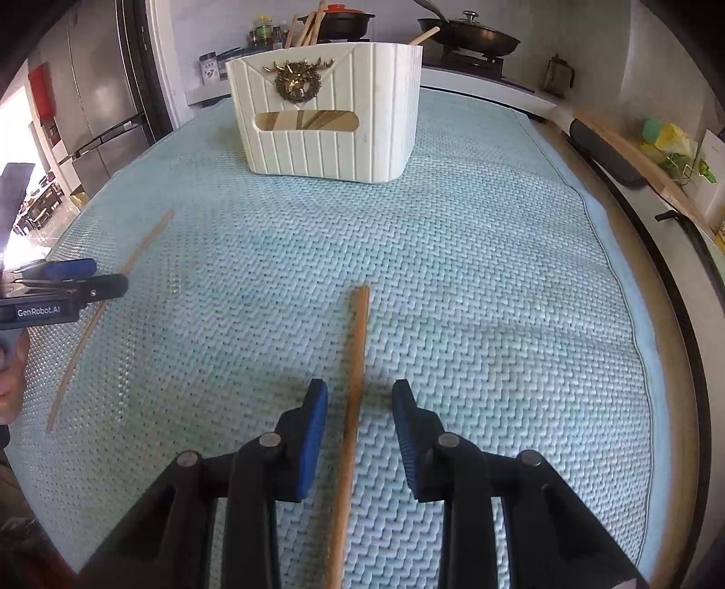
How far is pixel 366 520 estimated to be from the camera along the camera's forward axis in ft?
0.311

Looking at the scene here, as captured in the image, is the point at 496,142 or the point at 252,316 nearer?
the point at 252,316

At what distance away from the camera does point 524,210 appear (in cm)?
21.3

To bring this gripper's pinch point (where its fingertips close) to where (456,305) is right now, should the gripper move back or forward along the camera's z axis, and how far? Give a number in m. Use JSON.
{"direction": "forward", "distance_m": 0.025}

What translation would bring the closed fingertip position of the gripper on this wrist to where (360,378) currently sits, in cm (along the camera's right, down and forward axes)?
(0.0, -0.6, 0.3)

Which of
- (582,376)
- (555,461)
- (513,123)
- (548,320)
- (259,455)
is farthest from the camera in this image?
(513,123)

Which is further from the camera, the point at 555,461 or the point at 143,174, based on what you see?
the point at 143,174

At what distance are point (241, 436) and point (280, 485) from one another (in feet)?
0.208

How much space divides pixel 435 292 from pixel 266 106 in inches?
7.97

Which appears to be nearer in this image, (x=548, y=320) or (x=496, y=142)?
(x=548, y=320)

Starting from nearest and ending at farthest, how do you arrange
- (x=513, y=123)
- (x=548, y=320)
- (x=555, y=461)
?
(x=555, y=461)
(x=548, y=320)
(x=513, y=123)

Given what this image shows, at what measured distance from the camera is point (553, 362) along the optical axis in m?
0.131

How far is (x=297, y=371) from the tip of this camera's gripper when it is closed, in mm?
33

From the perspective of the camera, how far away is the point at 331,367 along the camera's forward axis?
0.136m

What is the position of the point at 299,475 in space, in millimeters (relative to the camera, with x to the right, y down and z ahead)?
(-16, 44, 66)

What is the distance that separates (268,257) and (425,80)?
605mm

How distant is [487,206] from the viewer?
211 millimetres

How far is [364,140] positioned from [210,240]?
14.3cm

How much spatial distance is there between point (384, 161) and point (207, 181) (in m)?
0.194

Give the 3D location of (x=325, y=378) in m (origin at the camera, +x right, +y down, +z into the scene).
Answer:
(-0.016, 0.031, 0.132)

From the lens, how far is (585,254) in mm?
184

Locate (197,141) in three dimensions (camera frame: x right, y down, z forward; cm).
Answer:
(-26.4, -28.4, 33.7)

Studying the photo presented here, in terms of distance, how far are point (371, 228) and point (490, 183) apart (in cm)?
14.7

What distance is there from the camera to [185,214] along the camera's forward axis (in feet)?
0.707

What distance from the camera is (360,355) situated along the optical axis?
138mm

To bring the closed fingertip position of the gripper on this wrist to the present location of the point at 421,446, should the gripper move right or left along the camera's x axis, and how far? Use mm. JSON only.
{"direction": "right", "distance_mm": 18}

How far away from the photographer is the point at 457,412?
4.76 inches
